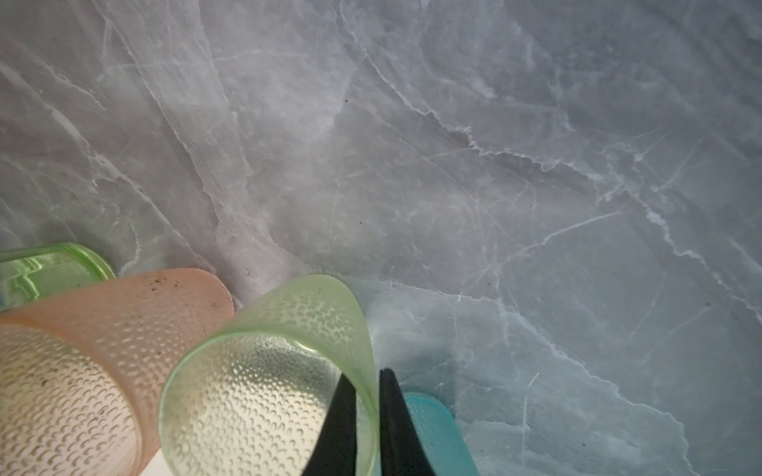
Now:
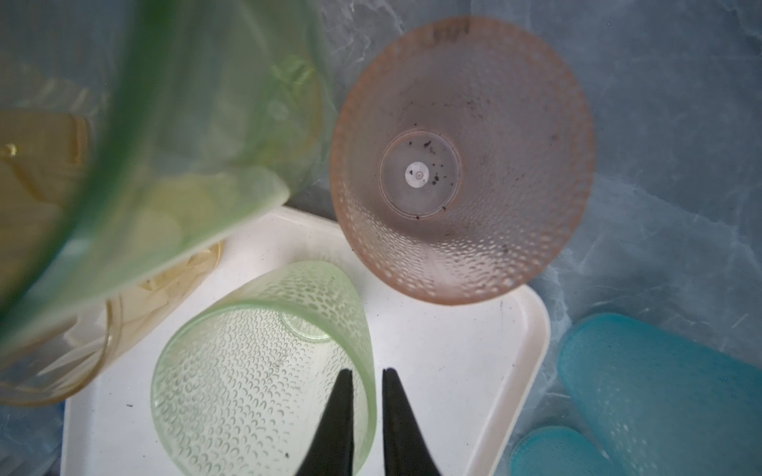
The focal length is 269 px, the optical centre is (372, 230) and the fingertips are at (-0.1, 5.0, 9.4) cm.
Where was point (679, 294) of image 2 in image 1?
[466, 366]
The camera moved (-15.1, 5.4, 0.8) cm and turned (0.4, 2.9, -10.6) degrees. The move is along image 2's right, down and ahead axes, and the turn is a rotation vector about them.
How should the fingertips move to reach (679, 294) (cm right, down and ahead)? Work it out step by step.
In image 1: (466, 366)
Lens distortion: small
Corrected for the turn = (466, 366) rotated by (-0.4, -2.9, 10.6) degrees = (425, 380)
Parallax in x = 425 - 679 = -254 px
Pixels from centre = 425 - 372 = 53 px
Depth = (focal length * move right - pixels from centre * move ahead) / parallax = (269 * (-15.1) - 53 * 0.8) / (-254) = (-4061.9 - 42.4) / (-254) = -4104.3 / (-254) = 16.2 cm
Right of the camera ~ 18.6 cm
Down from the camera ~ 3.6 cm
From the fingertips = (right, down, depth) - fingertips = (18.6, 3.6, 16.2) - (-0.1, 5.0, 9.4) = (18.7, -1.4, 6.8) cm
Would the fingertips close on that exact spot? no
